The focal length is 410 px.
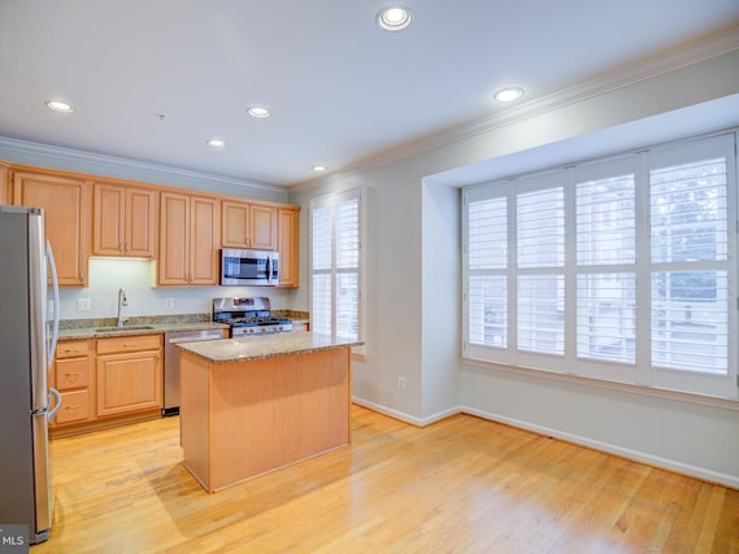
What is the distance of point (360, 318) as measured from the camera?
14.3 ft

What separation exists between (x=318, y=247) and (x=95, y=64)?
9.69 ft

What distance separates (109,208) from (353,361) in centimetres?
292

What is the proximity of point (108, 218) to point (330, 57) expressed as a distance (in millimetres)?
2850

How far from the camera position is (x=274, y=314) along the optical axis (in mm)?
5427

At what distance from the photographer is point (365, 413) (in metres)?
4.18

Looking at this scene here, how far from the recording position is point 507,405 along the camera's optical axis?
387 centimetres

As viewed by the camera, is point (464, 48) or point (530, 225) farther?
point (530, 225)

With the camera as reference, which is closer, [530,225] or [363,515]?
[363,515]

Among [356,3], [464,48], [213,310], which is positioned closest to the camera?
[356,3]

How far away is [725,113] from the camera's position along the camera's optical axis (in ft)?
8.11

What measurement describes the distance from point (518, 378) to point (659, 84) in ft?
8.12

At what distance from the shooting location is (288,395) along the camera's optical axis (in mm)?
2933

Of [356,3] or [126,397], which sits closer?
[356,3]

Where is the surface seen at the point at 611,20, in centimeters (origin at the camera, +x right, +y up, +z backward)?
(119, 127, -205)

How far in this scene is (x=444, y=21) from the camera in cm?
204

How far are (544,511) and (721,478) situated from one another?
1.30 metres

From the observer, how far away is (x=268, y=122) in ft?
10.7

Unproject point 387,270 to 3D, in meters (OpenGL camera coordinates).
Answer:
(0.18, 0.07, -4.11)

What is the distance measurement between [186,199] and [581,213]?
152 inches

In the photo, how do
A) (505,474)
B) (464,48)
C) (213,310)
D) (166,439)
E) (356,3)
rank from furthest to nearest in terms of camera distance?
(213,310)
(166,439)
(505,474)
(464,48)
(356,3)

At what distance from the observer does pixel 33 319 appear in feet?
6.53

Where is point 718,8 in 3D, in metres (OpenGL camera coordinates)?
(1.65, 1.28, -1.99)
